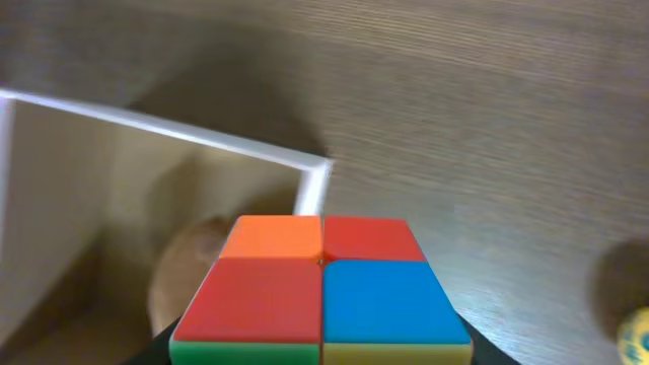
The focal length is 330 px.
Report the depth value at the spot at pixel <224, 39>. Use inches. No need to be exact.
11 inches

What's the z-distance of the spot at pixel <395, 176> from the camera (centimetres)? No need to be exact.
26 centimetres

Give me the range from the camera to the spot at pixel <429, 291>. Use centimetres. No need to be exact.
7 centimetres

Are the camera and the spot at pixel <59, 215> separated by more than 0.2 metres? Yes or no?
yes

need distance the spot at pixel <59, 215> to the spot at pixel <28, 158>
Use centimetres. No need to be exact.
5 centimetres

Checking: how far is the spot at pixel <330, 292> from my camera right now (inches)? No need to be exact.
3 inches

